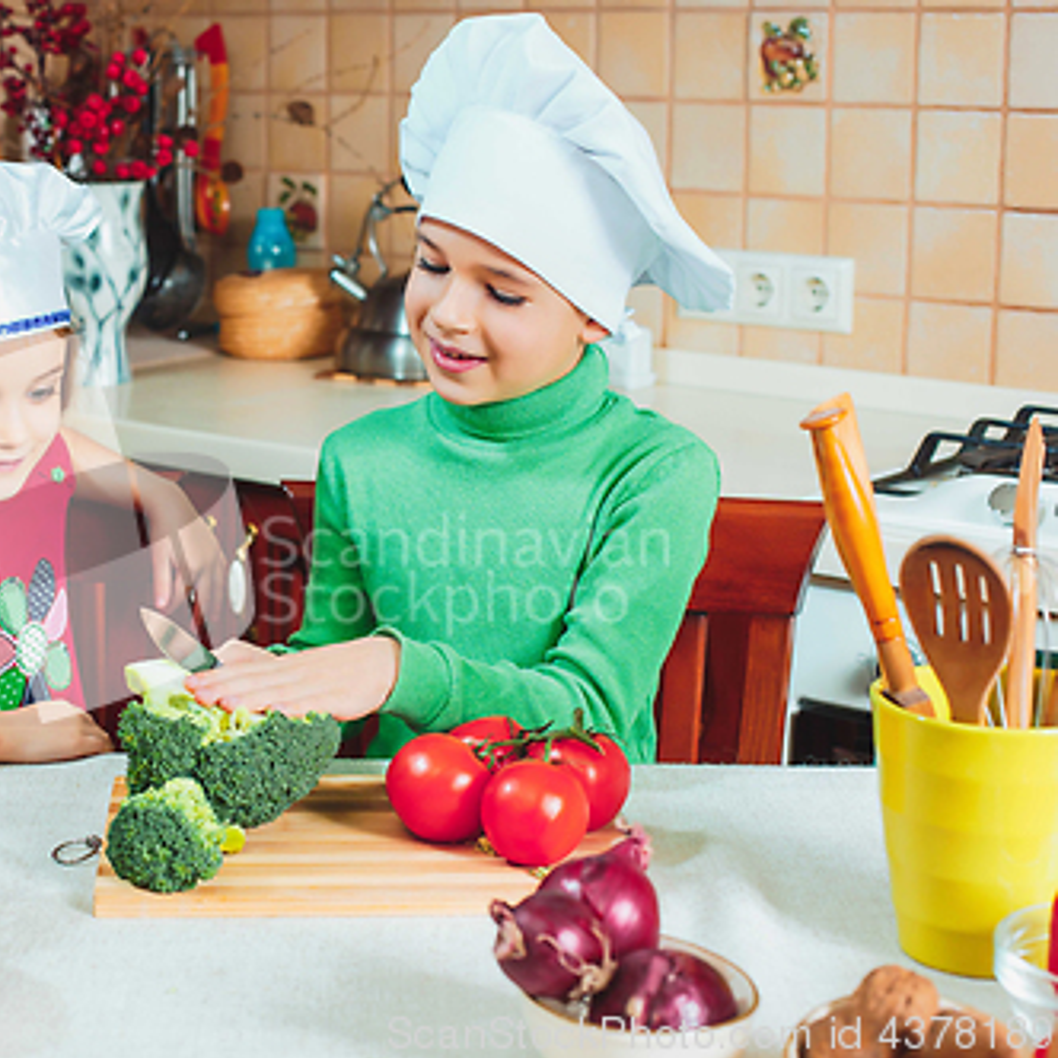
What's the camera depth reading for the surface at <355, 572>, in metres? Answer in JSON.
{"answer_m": 2.33}
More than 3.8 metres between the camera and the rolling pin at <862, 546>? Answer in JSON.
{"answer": false}
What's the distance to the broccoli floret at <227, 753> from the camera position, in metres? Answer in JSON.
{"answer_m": 1.78}
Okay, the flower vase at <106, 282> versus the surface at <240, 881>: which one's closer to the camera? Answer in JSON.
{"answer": "surface at <240, 881>"}
